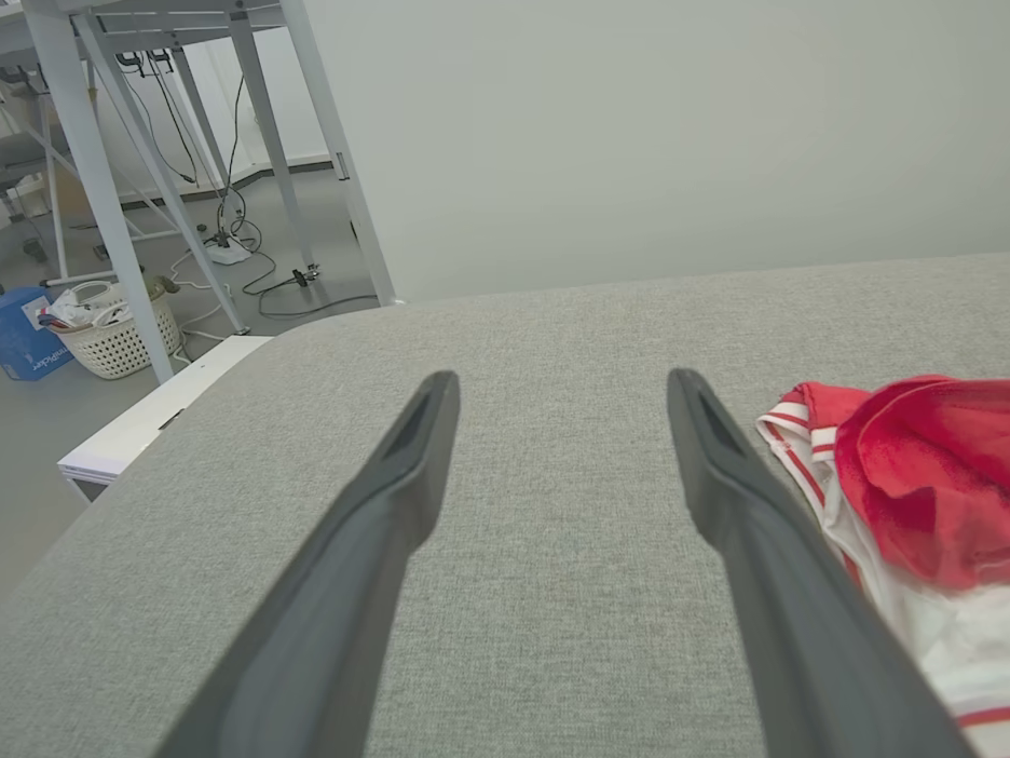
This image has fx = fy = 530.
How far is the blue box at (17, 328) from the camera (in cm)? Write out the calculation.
Physical span ≈ 22.2 cm
Edges: (2, 295), (39, 377)
Apparent span = √((39 − 2)² + (377 − 295)²) = 90 px
Distance from the camera = focal length × physical span / apparent span = 530 × 22.2 / 90 = 130.7 cm
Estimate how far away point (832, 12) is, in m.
0.525
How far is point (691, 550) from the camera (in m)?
0.227
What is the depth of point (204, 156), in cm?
238.1
